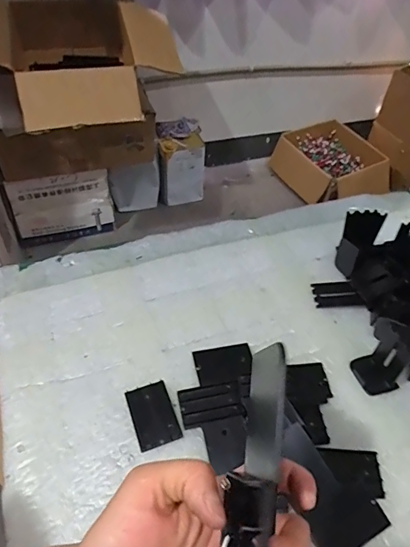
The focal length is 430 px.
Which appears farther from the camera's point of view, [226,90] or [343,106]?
[343,106]

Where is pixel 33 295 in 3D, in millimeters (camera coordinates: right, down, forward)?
(-177, 23, 452)

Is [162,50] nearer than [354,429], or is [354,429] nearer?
[354,429]

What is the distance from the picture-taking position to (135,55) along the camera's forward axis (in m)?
1.380

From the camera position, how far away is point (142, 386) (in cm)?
38.4

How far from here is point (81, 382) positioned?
38.8cm

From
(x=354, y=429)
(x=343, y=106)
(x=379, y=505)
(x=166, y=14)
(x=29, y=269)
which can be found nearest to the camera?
(x=379, y=505)

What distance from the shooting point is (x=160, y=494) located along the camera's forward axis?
0.212 meters

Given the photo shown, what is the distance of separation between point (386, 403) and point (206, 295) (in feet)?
0.657

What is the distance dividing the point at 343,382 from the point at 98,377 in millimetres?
222

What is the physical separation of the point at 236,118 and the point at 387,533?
1743 millimetres

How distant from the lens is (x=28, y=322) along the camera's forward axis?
42.8 centimetres

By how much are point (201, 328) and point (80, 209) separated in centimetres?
131.7

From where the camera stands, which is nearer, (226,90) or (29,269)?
(29,269)

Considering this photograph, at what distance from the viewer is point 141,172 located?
161.6cm

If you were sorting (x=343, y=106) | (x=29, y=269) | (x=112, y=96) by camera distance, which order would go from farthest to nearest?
(x=343, y=106)
(x=112, y=96)
(x=29, y=269)

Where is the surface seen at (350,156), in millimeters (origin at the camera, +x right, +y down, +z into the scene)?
(643, -514, 1917)

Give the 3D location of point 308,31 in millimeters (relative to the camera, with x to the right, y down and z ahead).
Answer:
(386, -898, 1621)

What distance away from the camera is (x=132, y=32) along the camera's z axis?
1.327 metres

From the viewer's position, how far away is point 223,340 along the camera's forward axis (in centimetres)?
42.2

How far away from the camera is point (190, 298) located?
457 millimetres

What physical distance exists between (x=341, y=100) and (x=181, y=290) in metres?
1.711

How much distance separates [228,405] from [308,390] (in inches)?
2.86
